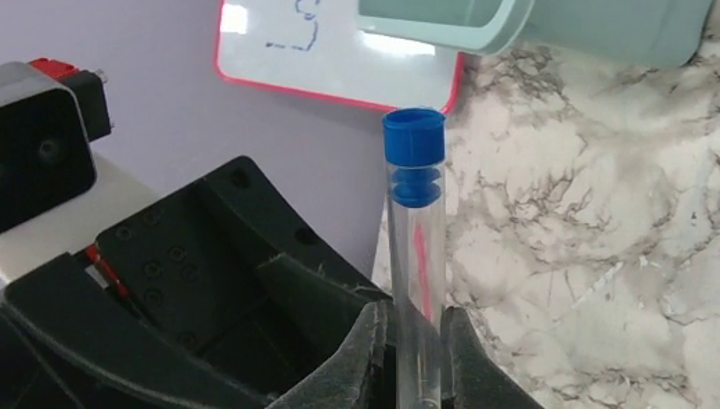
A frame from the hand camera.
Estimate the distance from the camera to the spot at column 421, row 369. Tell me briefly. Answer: Around 12.1cm.
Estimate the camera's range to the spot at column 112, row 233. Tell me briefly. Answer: Close to 20.6cm.
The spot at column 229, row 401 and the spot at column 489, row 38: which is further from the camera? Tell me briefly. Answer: The spot at column 489, row 38, by depth.
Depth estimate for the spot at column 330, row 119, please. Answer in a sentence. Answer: The camera is 83.6cm from the spot at column 330, row 119.
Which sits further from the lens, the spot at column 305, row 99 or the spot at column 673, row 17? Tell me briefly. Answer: The spot at column 305, row 99.
